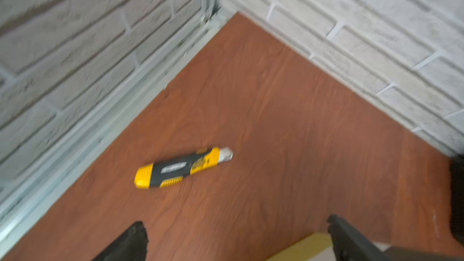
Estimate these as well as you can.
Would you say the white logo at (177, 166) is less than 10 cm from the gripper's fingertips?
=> No.
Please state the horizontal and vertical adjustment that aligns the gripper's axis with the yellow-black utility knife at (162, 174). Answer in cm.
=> 12.1 cm left, 12.1 cm down.
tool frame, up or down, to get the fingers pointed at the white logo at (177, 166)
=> Down.
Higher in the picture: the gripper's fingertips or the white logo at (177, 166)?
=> The white logo at (177, 166).
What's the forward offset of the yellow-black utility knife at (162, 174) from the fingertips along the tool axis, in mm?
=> 167 mm.
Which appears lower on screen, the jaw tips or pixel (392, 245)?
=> Pixel (392, 245).
